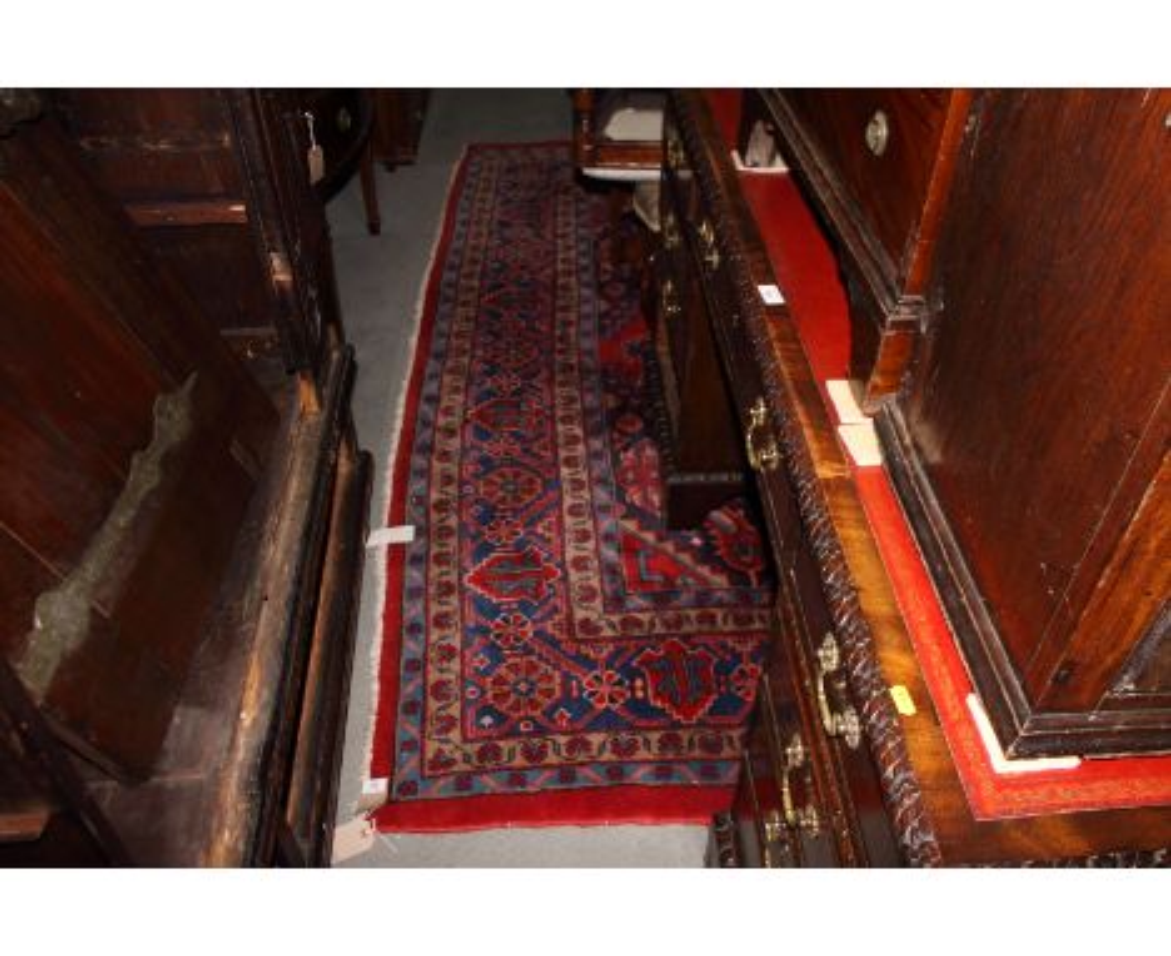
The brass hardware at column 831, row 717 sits 39.8 inches from the camera.
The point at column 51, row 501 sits 43.9 inches from the camera.
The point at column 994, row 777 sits 35.4 inches from the camera.
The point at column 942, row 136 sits 39.2 inches from the camera.
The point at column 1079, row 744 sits 35.0 inches from the camera.
